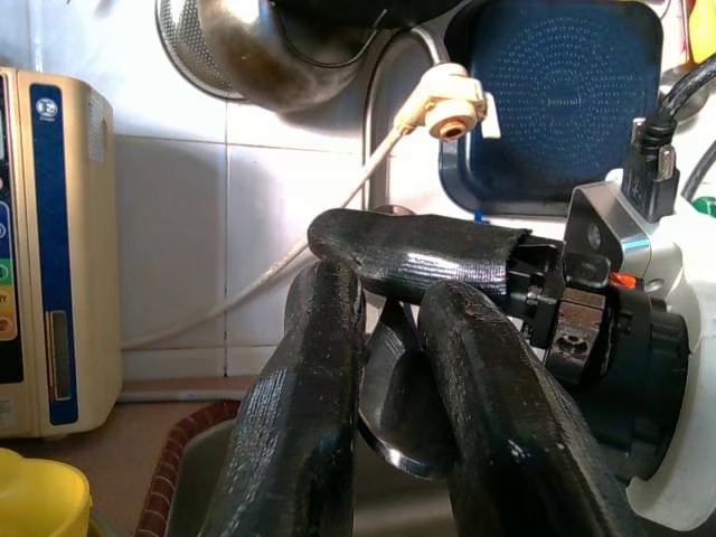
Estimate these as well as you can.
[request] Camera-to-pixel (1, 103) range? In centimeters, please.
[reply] Approximately 30.4 centimetres.
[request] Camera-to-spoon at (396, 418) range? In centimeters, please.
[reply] Approximately 8.7 centimetres.
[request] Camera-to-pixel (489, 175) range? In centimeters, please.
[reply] Approximately 55.4 centimetres.
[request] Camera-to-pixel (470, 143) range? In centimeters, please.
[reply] Approximately 55.0 centimetres.
